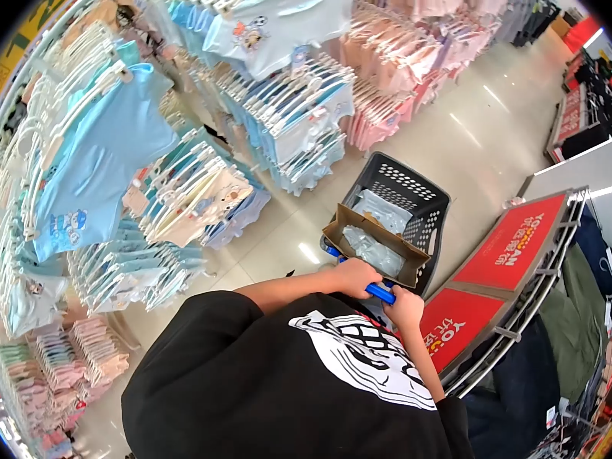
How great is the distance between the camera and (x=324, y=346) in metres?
0.219

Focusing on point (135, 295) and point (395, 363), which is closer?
point (395, 363)

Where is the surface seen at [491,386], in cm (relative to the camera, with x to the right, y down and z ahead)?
(59.4, 48.8, 44.7)

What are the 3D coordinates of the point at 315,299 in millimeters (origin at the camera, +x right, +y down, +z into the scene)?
(15, 110, 360)

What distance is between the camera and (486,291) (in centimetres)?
69.6

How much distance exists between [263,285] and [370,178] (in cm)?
89.7

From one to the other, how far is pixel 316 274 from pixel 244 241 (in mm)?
961

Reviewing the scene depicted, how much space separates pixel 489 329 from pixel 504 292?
164 millimetres

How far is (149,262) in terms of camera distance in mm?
614

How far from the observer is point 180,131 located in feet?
1.616

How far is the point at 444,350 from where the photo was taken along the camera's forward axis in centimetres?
67.0

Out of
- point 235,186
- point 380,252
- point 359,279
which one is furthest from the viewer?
point 380,252

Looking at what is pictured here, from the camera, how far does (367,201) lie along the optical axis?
1237 millimetres

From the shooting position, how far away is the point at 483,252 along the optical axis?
3.344 ft

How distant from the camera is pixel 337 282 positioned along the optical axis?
45.0 centimetres

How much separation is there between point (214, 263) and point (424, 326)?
118.7 centimetres

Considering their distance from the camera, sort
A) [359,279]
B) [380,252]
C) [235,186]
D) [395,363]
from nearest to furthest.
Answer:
1. [395,363]
2. [359,279]
3. [235,186]
4. [380,252]

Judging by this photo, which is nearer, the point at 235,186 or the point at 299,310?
the point at 299,310

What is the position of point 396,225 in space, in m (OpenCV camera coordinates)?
(0.502, -0.026, 1.247)

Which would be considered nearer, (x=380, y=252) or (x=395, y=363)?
(x=395, y=363)

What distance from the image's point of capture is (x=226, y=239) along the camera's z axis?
0.931 m

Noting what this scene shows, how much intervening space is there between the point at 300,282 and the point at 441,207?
0.745 meters

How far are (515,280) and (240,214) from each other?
1.105m
